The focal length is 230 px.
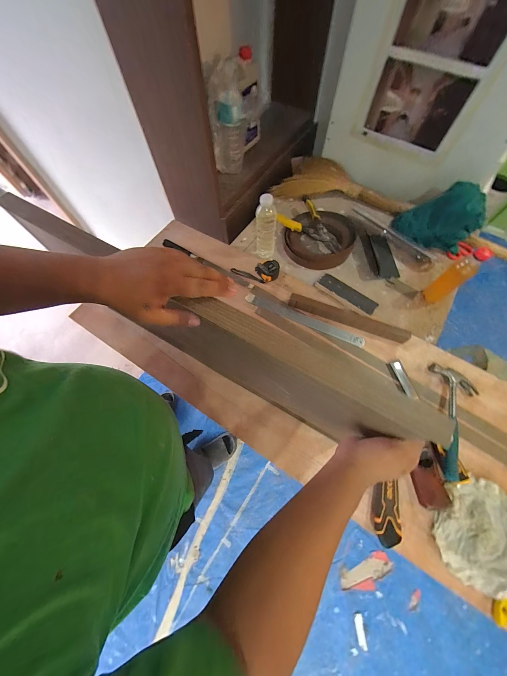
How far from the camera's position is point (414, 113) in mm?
695

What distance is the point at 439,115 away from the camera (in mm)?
677

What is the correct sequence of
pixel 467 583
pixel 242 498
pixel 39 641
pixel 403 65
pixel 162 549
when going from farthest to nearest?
pixel 242 498, pixel 403 65, pixel 467 583, pixel 162 549, pixel 39 641

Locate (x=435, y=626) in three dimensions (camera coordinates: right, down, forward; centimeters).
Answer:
(72.3, 115.1, 93.4)

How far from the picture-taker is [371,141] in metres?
0.808

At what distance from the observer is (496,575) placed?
417mm

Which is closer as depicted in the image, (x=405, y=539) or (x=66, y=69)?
(x=405, y=539)

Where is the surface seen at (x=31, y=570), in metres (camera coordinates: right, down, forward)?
(-0.122, 0.128, 0.129)

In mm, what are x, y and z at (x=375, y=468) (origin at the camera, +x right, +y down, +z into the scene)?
(155, 166, 297)

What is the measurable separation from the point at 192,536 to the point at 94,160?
1.735 m

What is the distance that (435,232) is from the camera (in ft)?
2.258

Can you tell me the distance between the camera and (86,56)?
22.47 inches

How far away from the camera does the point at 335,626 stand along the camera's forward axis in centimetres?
94.4

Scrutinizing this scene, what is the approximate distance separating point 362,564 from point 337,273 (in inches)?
49.48

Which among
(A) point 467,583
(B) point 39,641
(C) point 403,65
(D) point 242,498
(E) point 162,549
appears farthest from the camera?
(D) point 242,498

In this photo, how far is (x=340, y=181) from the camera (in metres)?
0.831

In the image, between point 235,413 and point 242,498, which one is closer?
point 235,413

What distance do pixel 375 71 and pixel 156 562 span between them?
3.979ft

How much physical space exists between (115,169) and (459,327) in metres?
2.156

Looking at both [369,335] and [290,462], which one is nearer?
[290,462]

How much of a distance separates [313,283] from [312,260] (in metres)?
0.083

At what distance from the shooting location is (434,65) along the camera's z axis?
60.3 cm

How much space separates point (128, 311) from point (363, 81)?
992 millimetres
